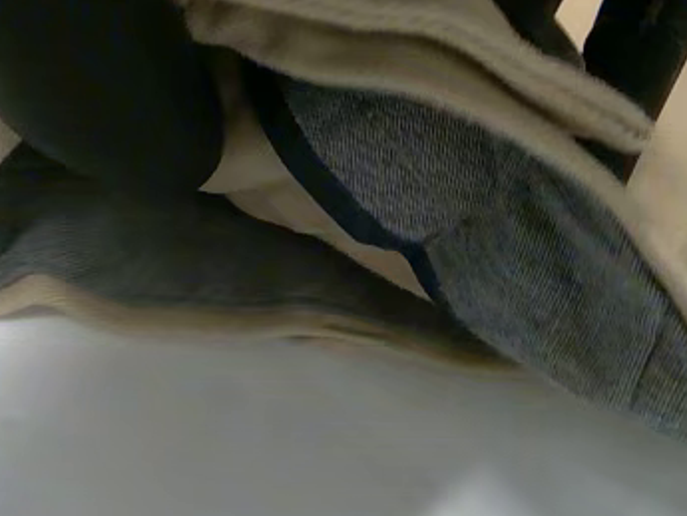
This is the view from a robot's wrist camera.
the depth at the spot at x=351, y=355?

0.252 metres.

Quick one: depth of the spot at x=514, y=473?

0.240 metres.

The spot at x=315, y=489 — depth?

0.224 metres.

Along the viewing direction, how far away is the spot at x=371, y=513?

0.224 metres.

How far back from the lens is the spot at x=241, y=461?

0.226 metres.

